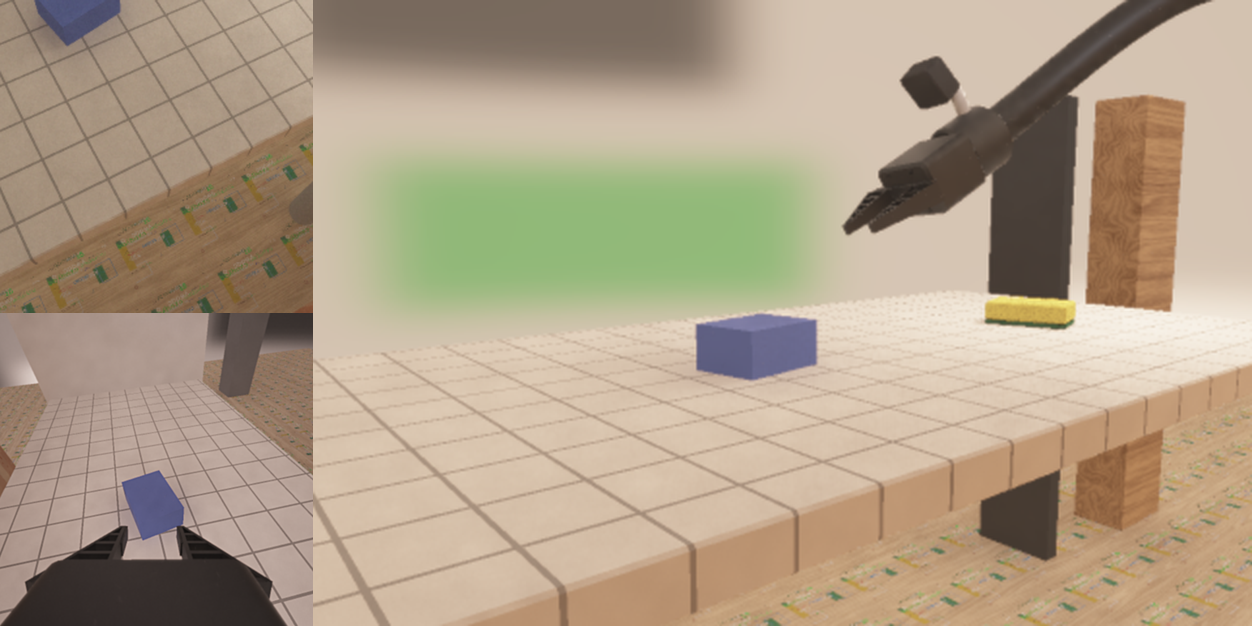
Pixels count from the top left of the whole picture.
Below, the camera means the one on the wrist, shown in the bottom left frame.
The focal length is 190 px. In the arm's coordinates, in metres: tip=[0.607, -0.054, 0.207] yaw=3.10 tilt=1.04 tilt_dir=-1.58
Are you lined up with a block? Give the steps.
Block: at (153, 504)
Spot straight below the gripper: (160, 584)
Offset right in the picture: about -0.006 m
Offset up in the picture: about 0.086 m
Picture right, in the arm's axes = (cos(yaw), sin(yaw)) = (cos(3.10), sin(3.10)) = (-0.999, 0.042)
Picture up, in the arm's axes = (-sin(yaw), cos(yaw)) = (-0.042, -0.999)
Move = offset right * picture right + offset up * picture up = -0.006 * (-0.999, 0.042) + 0.086 * (-0.042, -0.999) = (0.002, -0.086) m
Goal = tip + move = (0.607, -0.054) + (0.002, -0.086) = (0.609, -0.140) m
Distance to move = sqrt(0.002^2 + (-0.086)^2) = 0.086 m
Lined up (within 0.02 m)? 0.086 >= 0.02, so no
